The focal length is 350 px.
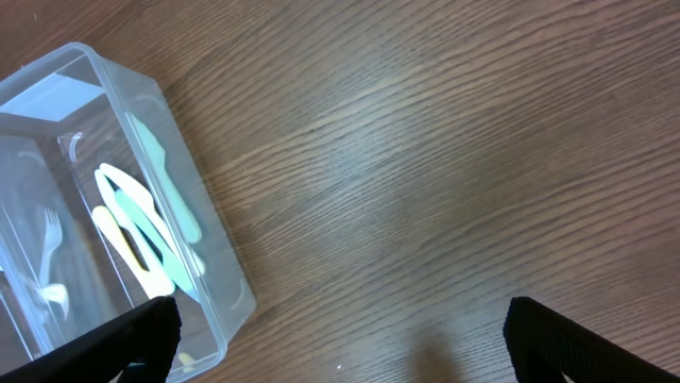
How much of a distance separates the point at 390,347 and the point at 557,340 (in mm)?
332

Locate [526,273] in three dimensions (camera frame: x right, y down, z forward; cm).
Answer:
(18.8, 8.3, 34.0)

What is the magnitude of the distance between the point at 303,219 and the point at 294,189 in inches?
1.33

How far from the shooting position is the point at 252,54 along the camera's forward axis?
0.372 meters

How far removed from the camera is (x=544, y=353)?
0.251 ft

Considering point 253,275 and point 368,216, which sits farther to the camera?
point 253,275

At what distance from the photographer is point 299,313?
0.390m

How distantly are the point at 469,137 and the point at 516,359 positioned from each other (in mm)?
279

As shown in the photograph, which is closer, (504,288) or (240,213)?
(504,288)

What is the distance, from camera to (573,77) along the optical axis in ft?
1.037

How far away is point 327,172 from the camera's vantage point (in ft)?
1.209

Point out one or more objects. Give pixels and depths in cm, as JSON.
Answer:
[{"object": "knife container", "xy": [217, 270], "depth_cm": 37.3}]

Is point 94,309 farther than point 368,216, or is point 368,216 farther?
point 94,309

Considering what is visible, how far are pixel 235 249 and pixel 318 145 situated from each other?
0.155m

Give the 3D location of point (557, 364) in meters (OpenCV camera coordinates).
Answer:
(0.047, 0.037, 0.073)

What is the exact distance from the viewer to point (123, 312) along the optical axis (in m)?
0.434

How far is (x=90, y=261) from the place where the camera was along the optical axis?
1.432 feet

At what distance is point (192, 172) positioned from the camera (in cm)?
39.5
